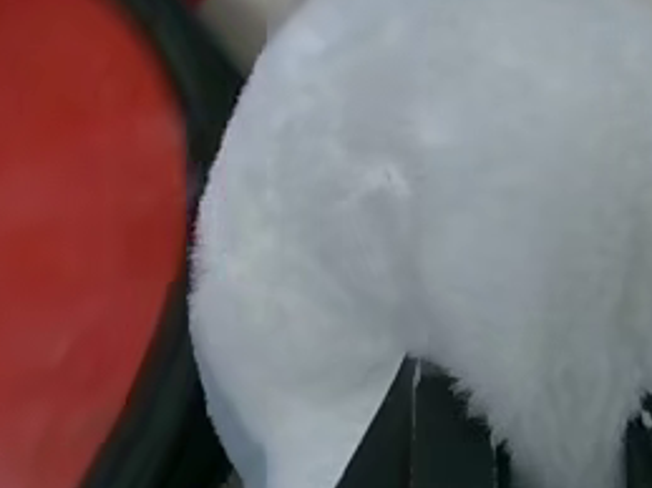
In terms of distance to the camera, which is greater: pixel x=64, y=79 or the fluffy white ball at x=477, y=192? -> pixel x=64, y=79
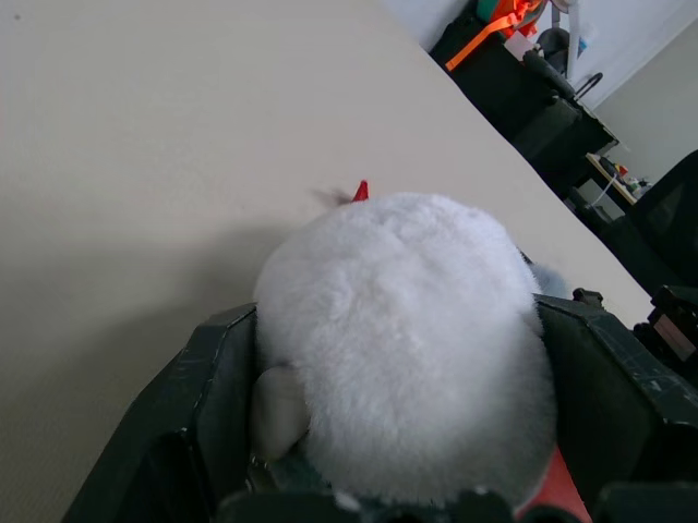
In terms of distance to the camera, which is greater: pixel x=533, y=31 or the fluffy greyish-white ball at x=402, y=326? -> pixel x=533, y=31
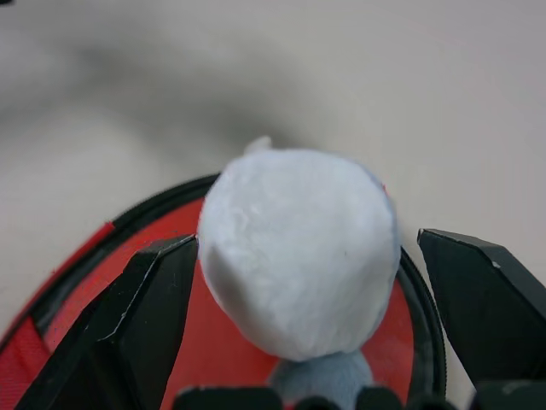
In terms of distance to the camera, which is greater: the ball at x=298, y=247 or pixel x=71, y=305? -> pixel x=71, y=305
